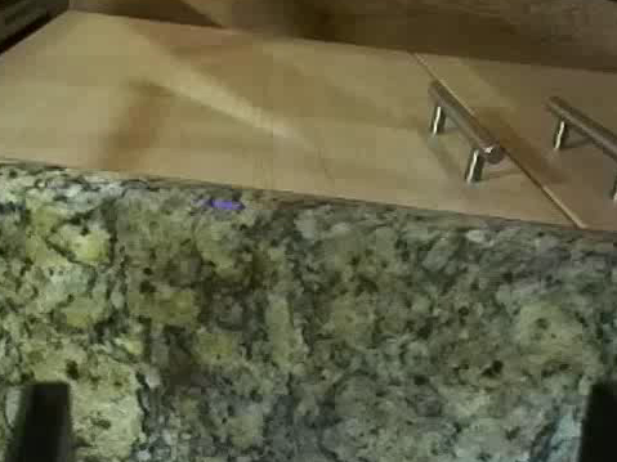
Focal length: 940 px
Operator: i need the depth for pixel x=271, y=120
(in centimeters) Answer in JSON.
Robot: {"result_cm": 70.1}
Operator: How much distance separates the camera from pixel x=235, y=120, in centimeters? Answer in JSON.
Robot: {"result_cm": 68.7}
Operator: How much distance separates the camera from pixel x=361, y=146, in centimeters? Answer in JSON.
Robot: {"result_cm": 65.8}
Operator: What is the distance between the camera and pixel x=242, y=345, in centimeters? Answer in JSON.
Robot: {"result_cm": 42.8}
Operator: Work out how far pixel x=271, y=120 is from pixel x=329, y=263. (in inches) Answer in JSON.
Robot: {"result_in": 11.8}
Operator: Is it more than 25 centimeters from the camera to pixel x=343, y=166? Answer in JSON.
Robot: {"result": true}
